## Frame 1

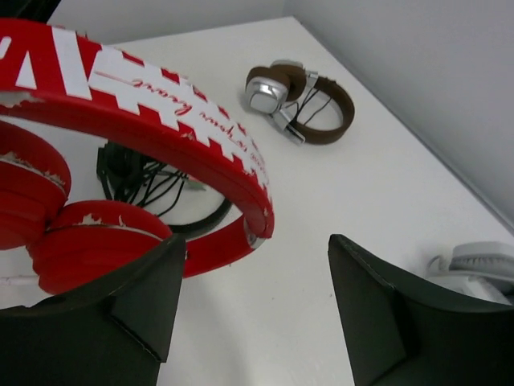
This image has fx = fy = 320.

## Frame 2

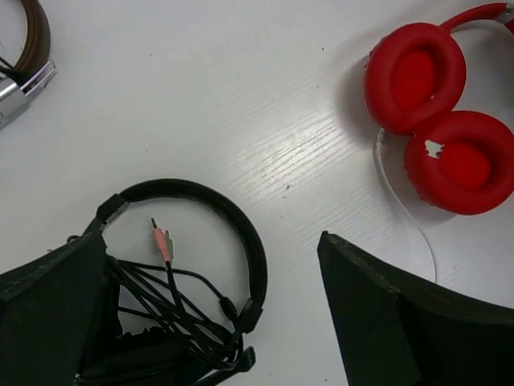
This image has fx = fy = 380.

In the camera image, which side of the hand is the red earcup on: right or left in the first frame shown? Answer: left
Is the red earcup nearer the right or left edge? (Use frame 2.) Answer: right
